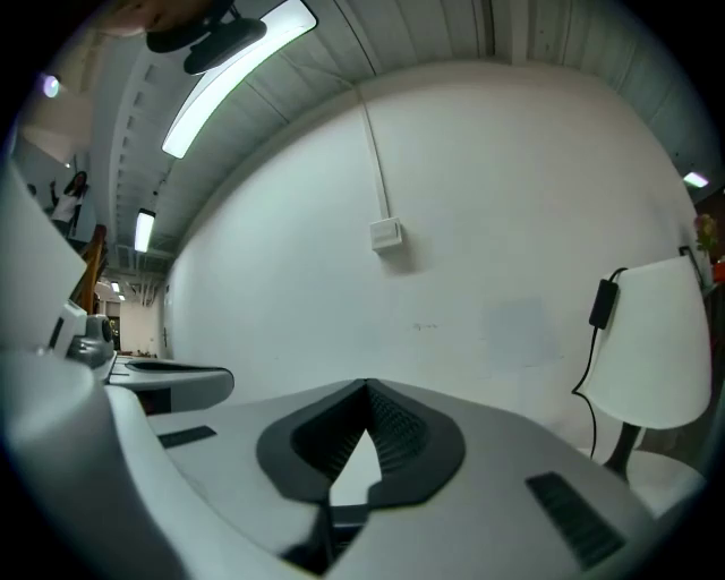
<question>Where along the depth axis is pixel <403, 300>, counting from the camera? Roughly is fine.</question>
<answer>44 cm.</answer>
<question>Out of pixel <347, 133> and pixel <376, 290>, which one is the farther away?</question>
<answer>Pixel <347, 133>.</answer>
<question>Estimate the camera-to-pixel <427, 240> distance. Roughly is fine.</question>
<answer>43 cm.</answer>
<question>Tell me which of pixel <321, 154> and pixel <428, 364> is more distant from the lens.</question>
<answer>Pixel <321, 154>.</answer>
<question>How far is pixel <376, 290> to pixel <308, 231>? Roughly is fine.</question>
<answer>35 cm.</answer>
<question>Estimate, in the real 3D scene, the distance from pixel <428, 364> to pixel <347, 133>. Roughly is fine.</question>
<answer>93 cm.</answer>
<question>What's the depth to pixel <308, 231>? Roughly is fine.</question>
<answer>61 cm.</answer>
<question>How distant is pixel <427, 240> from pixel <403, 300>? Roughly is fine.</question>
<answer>17 cm.</answer>
